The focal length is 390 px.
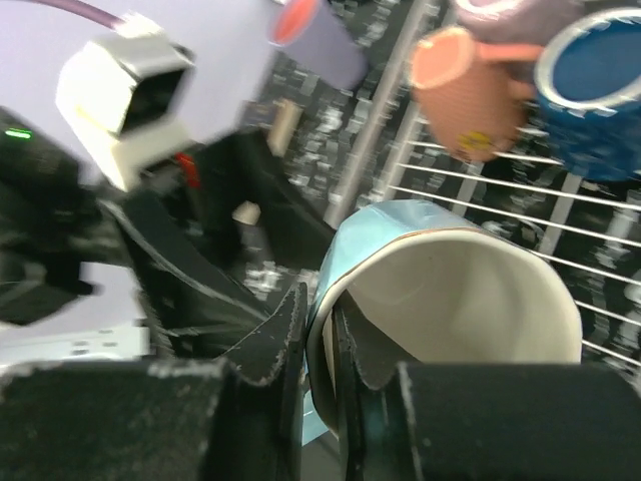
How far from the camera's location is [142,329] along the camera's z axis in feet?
1.498

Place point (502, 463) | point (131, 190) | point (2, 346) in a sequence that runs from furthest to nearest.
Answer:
1. point (2, 346)
2. point (131, 190)
3. point (502, 463)

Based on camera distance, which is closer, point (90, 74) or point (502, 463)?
point (502, 463)

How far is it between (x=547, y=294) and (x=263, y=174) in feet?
0.591

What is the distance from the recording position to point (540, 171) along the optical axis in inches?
14.78

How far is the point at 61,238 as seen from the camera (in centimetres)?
25.0

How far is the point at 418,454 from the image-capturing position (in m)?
0.029

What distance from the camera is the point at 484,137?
33.9 cm

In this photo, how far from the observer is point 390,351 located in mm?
85

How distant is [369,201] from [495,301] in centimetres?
35.5

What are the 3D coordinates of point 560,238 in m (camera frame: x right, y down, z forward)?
(0.211, -0.005, 0.348)

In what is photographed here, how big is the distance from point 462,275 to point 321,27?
441 millimetres

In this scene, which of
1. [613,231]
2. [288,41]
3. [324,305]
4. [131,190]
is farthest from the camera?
[288,41]

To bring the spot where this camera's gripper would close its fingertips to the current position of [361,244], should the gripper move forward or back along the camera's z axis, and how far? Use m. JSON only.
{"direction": "back", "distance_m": 0.019}

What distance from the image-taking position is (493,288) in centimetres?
15.4

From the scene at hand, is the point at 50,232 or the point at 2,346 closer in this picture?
the point at 50,232

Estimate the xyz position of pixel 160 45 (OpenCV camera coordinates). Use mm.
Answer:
(-81, -99, 192)

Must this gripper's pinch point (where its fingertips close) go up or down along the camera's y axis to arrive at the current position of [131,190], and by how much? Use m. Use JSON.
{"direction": "up", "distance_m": 0.044}

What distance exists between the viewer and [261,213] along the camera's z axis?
10.70 inches

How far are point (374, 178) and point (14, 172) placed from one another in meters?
0.380

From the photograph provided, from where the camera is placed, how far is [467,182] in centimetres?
42.1

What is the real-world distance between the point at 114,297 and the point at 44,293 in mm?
515

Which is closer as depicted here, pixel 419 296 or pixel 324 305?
pixel 324 305

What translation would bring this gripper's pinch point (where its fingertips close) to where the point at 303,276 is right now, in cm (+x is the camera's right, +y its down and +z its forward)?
(-2.6, 2.3, 38.6)

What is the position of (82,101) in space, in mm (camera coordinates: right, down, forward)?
(-124, -73, 199)

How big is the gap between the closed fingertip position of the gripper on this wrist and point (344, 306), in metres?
0.033
